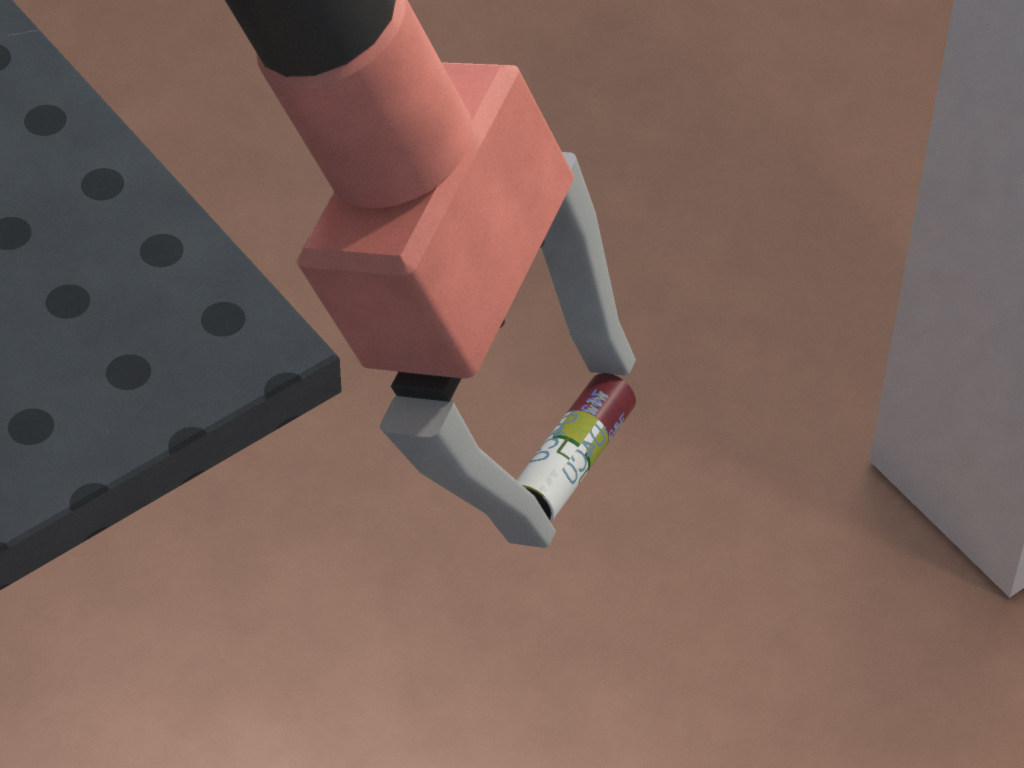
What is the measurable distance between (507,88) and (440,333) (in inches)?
3.24

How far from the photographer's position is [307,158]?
2.65 metres

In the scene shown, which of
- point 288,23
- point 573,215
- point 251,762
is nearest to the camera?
point 288,23

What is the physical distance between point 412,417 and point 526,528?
0.247 ft

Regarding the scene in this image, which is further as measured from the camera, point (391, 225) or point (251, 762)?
point (251, 762)

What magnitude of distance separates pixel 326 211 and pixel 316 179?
5.680 ft

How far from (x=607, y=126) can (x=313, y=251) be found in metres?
1.79

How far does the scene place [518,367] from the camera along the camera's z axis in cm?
251.2

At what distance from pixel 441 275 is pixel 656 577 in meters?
1.50

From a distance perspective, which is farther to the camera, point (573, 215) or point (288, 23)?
point (573, 215)

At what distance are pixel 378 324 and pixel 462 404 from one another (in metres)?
1.57

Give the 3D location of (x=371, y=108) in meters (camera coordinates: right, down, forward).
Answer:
(-0.042, -0.082, 0.874)

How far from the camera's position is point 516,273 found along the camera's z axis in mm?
942

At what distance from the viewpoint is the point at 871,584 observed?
2.38 m

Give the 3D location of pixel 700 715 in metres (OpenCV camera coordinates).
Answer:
(0.148, 0.260, 2.303)

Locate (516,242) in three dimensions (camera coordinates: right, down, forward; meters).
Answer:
(0.001, -0.045, 0.940)

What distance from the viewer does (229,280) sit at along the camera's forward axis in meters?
1.38

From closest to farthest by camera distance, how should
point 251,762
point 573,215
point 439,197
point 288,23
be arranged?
point 288,23
point 439,197
point 573,215
point 251,762

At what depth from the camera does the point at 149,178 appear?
4.637 feet

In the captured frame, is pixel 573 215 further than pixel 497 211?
Yes

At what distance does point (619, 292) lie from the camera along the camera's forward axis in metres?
2.56

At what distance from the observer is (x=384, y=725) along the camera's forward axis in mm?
2294

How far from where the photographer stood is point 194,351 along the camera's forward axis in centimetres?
134.9
